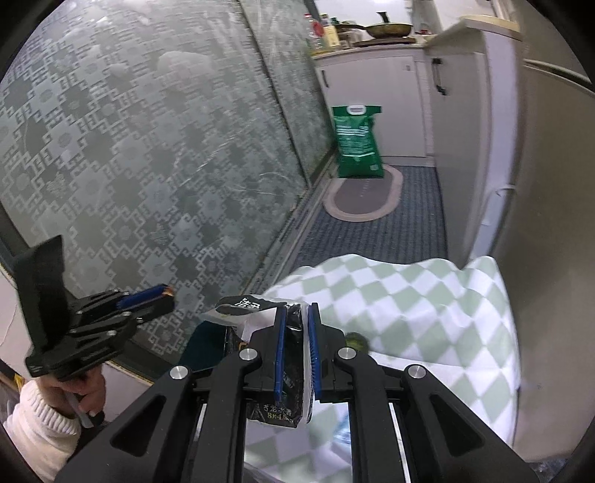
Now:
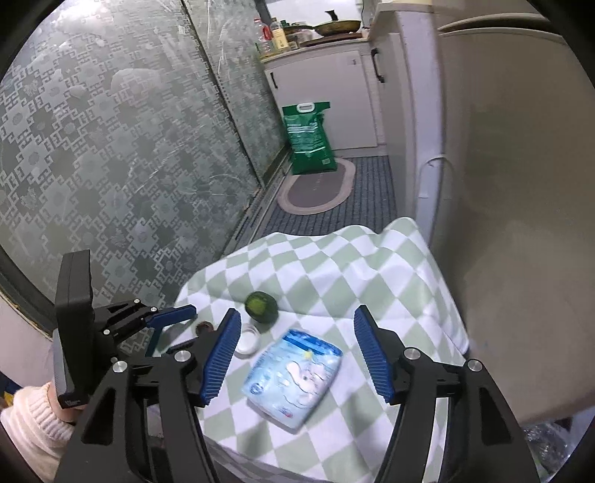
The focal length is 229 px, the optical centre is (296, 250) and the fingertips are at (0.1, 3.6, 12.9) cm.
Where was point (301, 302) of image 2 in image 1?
[395, 344]
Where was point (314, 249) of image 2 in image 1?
[401, 283]
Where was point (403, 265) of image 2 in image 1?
[492, 312]
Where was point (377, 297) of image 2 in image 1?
[468, 344]
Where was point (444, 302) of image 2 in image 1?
[515, 347]
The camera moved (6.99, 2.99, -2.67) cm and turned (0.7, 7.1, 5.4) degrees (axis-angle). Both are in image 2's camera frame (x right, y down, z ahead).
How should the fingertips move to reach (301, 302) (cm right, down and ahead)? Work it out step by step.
Match in image 1: (395, 344)
Lens distortion: too large to triangulate
Estimated depth ≈ 21.7 cm
Right of the camera = (x - centre x) · depth / focal length = (301 - 296) · 21.7 / 229 = 0.5 cm
Down from the camera = (y - centre y) · depth / focal length = (302 - 250) · 21.7 / 229 = 4.9 cm
Offset = (right, down, depth) - fingertips = (0.5, 4.9, 21.7) - (0.1, 3.6, 12.9) = (0.4, 1.3, 8.8) cm
Would the fingertips close on that exact spot? no
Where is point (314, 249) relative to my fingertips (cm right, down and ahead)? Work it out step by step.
Match in image 1: (401, 283)
Lens distortion: too large to triangulate
Estimated depth ≈ 27.5 cm
Right of the camera = (x - centre x) · depth / focal length = (314 - 296) · 27.5 / 229 = 2.2 cm
Down from the camera = (y - centre y) · depth / focal length = (249 - 250) · 27.5 / 229 = -0.1 cm
Offset = (right, down, depth) - fingertips = (2.2, -0.1, 27.5) - (0.1, 3.6, 12.9) = (2.1, -3.7, 14.6) cm
Would the fingertips close on that exact spot? no
